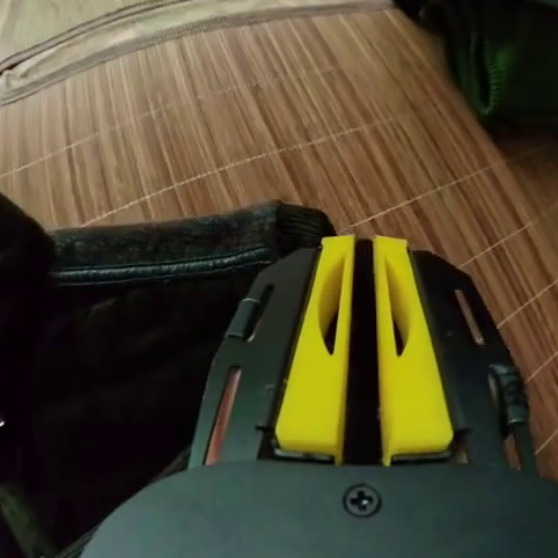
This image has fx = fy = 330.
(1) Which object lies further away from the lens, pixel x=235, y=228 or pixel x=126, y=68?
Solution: pixel x=126, y=68
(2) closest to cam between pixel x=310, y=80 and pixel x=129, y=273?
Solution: pixel x=129, y=273
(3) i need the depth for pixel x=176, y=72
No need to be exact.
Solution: 9 inches
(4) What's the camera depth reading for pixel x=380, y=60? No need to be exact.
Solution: 10 inches
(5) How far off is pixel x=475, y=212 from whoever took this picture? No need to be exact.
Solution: 9 inches
